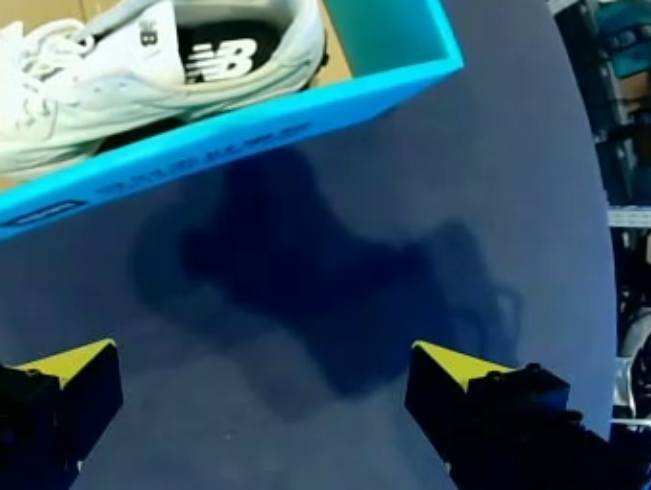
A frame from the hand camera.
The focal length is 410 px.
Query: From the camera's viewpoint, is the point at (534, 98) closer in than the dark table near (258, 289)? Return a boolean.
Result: false
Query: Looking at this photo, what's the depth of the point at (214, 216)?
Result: 31.1 centimeters
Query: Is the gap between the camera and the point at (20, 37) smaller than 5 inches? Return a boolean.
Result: false
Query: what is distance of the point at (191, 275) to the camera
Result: 31.0 centimeters
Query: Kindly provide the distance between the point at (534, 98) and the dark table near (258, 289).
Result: 36.3 centimeters
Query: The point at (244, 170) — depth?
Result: 31.5 centimeters
